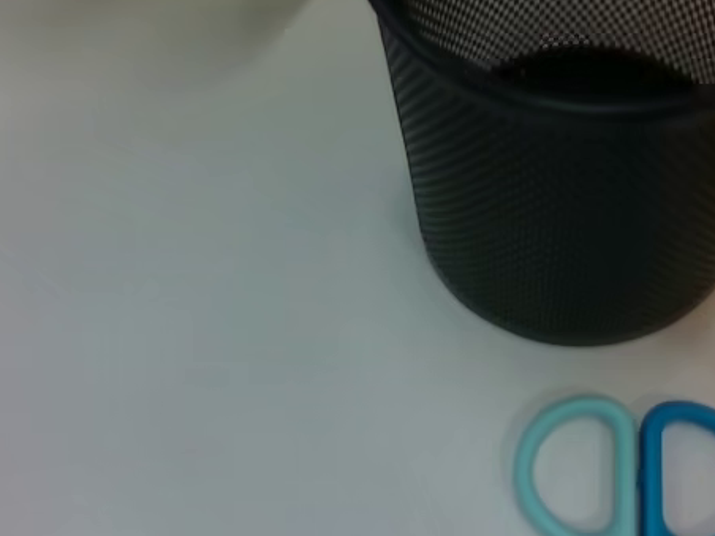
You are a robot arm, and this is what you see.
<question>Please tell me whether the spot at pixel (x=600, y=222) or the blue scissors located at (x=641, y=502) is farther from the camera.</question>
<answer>The blue scissors located at (x=641, y=502)</answer>
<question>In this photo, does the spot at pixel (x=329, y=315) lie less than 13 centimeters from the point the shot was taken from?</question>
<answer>No</answer>
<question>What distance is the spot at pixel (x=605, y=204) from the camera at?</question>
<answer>15.8 centimeters</answer>
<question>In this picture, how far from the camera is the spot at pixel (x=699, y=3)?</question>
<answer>21.3 centimeters</answer>
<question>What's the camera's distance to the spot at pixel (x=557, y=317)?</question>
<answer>20.6 centimeters</answer>
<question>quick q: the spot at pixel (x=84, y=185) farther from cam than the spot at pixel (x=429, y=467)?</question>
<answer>Yes</answer>
